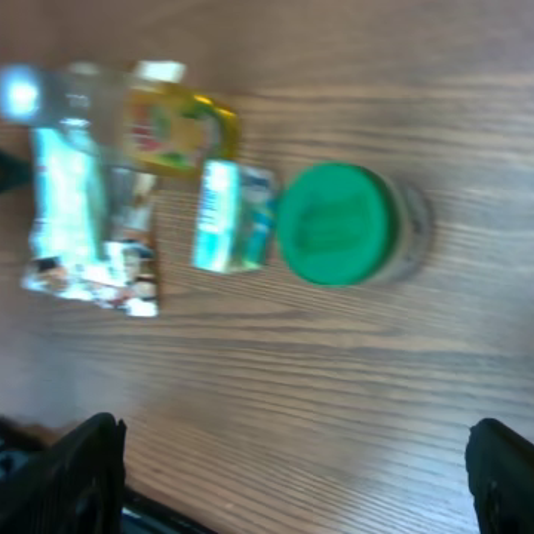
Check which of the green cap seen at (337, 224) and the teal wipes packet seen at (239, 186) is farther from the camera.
teal wipes packet
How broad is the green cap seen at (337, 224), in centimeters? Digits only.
7
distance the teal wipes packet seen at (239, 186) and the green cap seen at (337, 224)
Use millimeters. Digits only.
103
